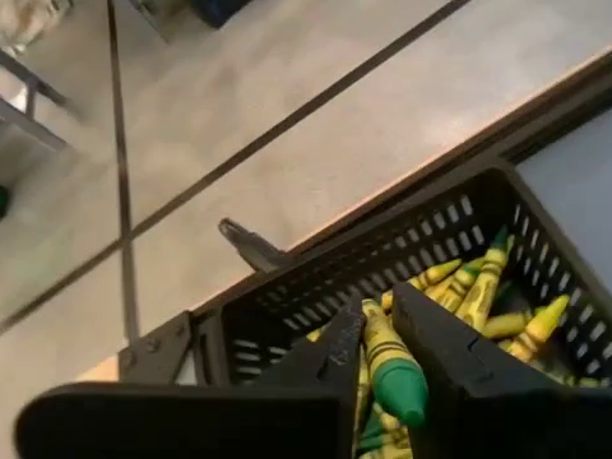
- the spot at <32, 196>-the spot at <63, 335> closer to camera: the spot at <63, 335>
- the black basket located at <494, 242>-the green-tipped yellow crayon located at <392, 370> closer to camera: the green-tipped yellow crayon
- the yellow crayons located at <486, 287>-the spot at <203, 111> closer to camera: the yellow crayons located at <486, 287>
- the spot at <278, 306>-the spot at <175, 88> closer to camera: the spot at <278, 306>
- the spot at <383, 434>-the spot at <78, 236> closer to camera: the spot at <383, 434>
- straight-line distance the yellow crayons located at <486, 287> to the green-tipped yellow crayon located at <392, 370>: 12.5 centimeters
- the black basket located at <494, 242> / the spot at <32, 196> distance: 297.8 centimeters
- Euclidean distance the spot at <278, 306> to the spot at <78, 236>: 217.8 centimeters
